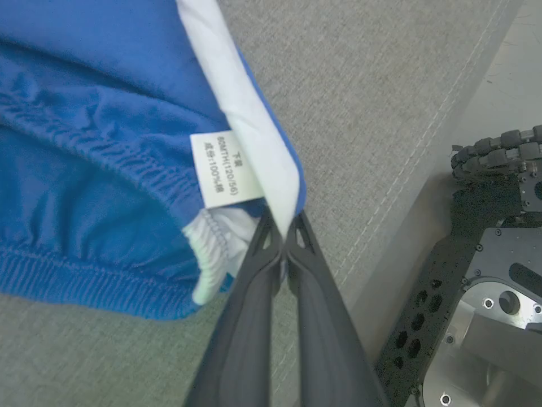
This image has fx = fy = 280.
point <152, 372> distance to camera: 11.0 centimeters
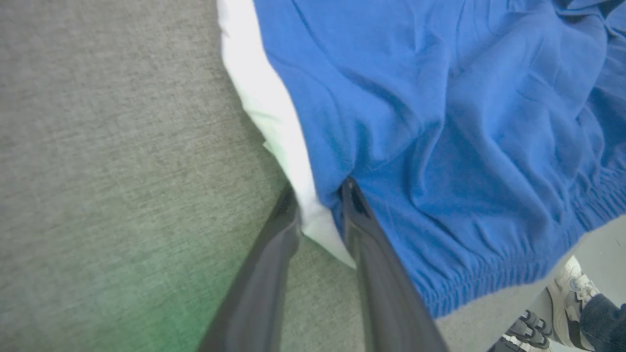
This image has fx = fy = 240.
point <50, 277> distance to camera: 6.6 centimeters
